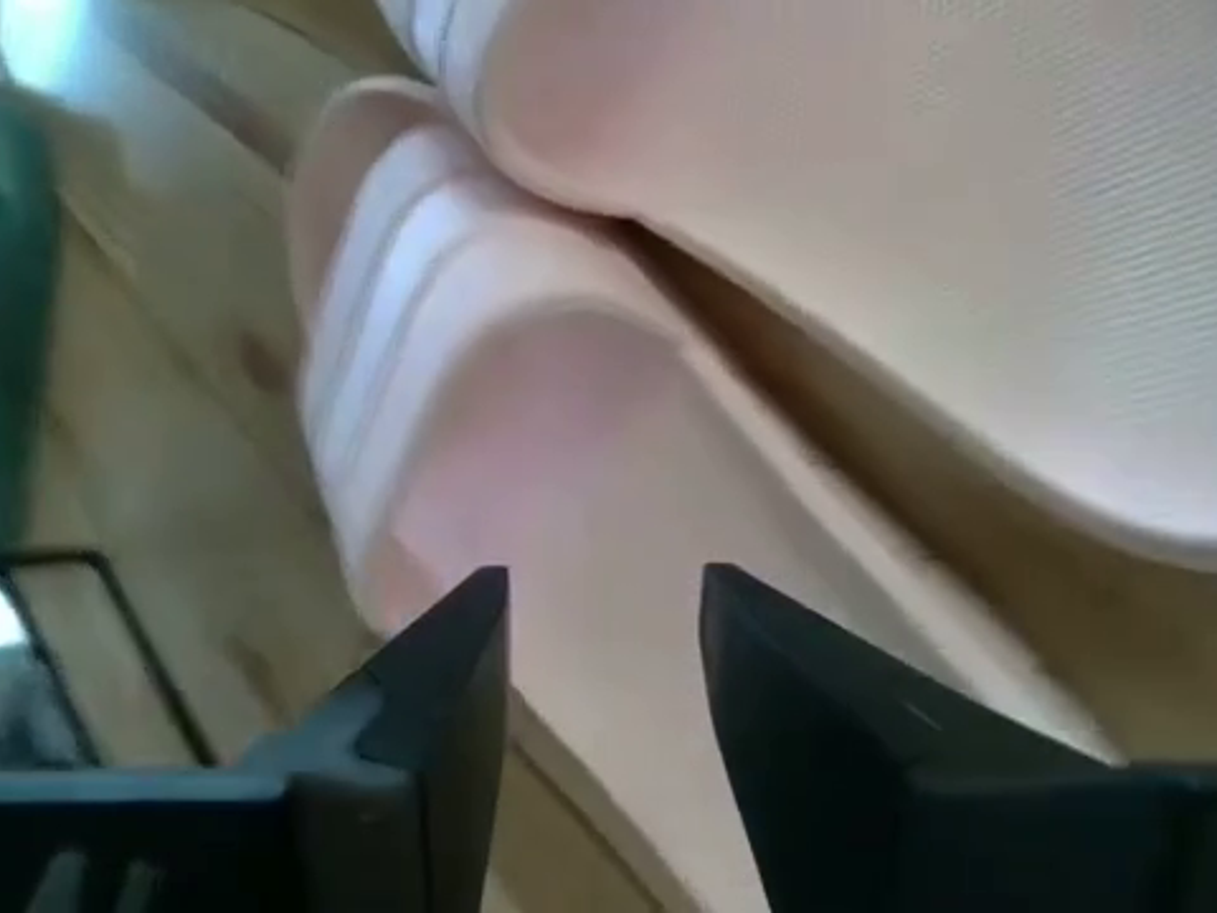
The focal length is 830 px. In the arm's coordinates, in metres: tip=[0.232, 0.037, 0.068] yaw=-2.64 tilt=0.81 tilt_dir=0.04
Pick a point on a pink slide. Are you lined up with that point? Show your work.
Pink slide: pixel (642, 442)
Spot straight below the gripper: (833, 548)
Offset right in the image ≈ -0.043 m
Offset up in the image ≈ 0.020 m
Image right, in the arm's axes = (cos(yaw), sin(yaw)) = (cos(-2.64), sin(-2.64)) = (-0.877, -0.481)
Image up, in the arm's axes = (-sin(yaw), cos(yaw)) = (0.481, -0.877)
Move = offset right × image right + offset up × image up = -0.043 × (-0.877, -0.481) + 0.020 × (0.481, -0.877) = (0.047, 0.003) m
New position = tip + move = (0.232, 0.037) + (0.047, 0.003) = (0.279, 0.040) m
Length of the move = √(0.047² + 0.003²) = 0.047 m
Lined up (within 0.02 m)? 0.047 ≥ 0.02, so no
